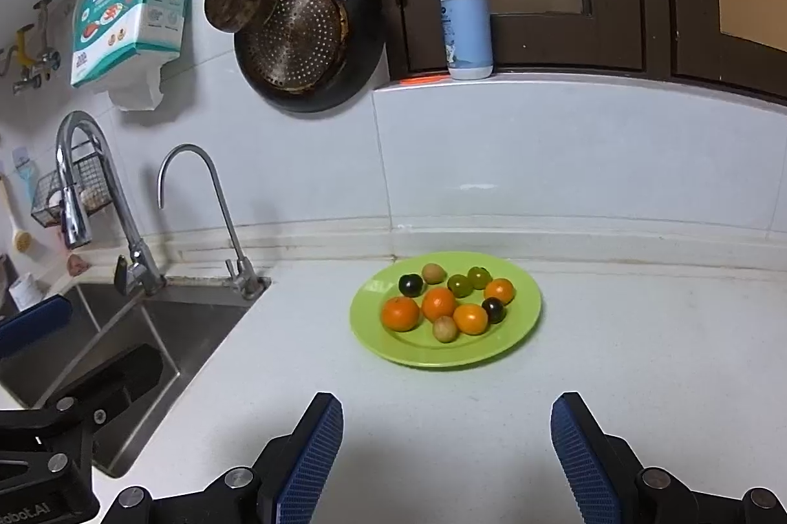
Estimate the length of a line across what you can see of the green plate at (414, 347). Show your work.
Actual size ≈ 21.5 cm
Edges: (350, 309), (540, 309)
Size in pixels = 540 - 350 = 190 px
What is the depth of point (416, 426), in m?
0.34
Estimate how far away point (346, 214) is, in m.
0.58
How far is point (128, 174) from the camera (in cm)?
59.9
